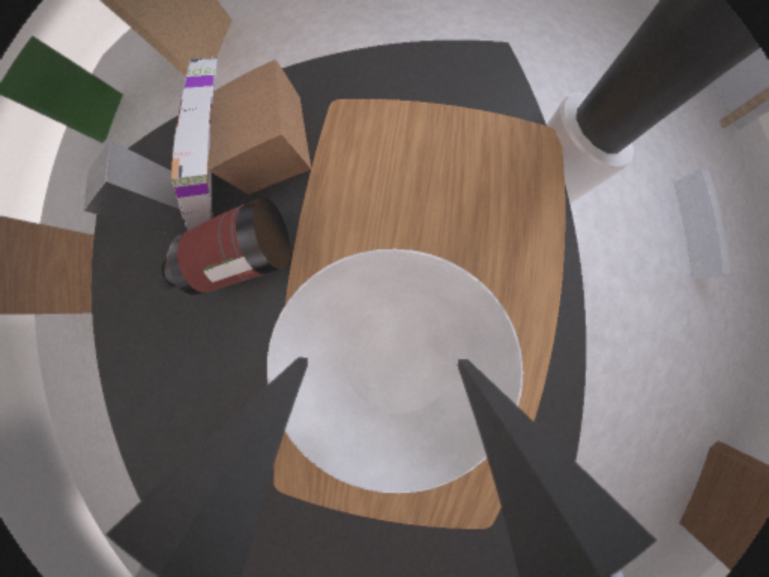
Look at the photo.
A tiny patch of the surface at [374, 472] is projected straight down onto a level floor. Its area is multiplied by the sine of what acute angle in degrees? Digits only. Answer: 18
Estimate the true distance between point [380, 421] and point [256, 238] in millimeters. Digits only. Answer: 161
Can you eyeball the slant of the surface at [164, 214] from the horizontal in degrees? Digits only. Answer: 90
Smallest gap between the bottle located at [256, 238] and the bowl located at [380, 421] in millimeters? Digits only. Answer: 43
